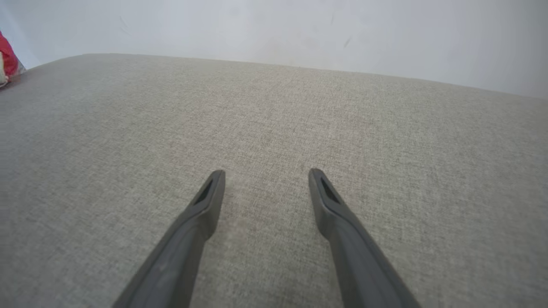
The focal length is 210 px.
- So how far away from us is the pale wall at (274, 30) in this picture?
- 41.6 cm
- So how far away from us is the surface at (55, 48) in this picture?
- 65.6 cm
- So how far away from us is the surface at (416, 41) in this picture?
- 34.0 cm
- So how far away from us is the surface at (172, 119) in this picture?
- 17.1 cm
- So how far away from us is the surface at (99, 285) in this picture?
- 8.2 cm
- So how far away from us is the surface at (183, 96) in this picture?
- 20.0 cm
